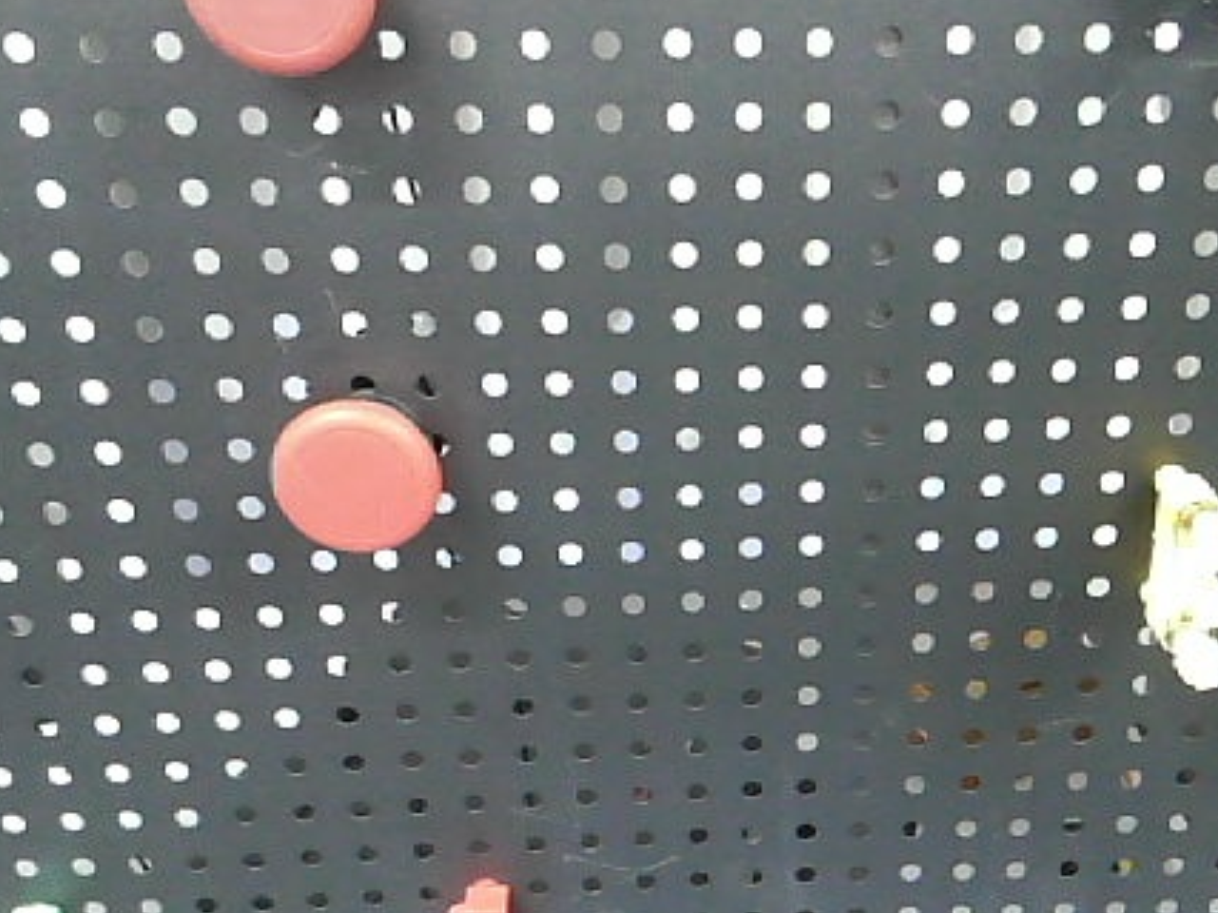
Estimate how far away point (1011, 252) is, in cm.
33.8
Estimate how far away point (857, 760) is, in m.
0.404
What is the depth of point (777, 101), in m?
0.320
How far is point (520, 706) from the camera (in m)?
0.386
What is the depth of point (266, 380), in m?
0.341
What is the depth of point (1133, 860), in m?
0.422
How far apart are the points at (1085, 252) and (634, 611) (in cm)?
14.8
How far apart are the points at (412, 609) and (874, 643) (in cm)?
12.5
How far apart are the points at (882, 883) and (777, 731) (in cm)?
6.3
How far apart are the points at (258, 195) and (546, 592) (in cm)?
12.0
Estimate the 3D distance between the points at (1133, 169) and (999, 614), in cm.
12.1
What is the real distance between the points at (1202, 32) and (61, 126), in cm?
25.8
